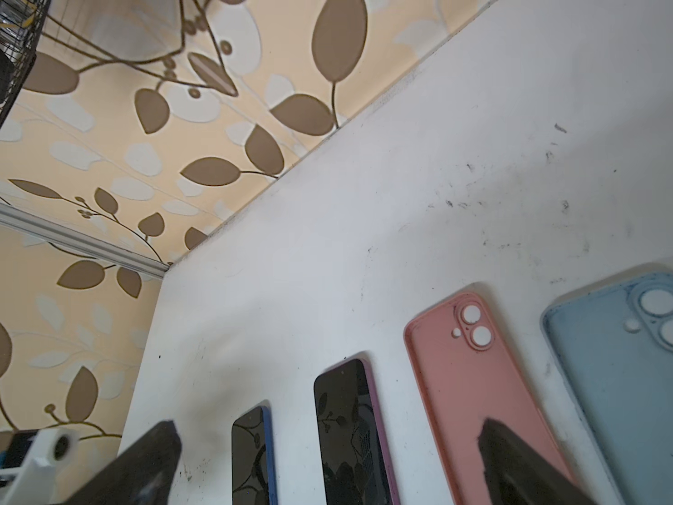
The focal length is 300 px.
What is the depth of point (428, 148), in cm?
33.9
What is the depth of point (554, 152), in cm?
24.3
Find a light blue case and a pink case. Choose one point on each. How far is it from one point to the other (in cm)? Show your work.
Light blue case: at (664, 398), depth ≈ 16.2 cm
Pink case: at (470, 381), depth ≈ 22.7 cm
Offset across the image ≈ 7.3 cm
Depth offset = 22.7 − 16.2 = 6.5 cm
Distance = √(offset across the image² + depth offset²) = √(7.3² + 6.5²) = 9.8 cm
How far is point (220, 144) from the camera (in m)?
0.551
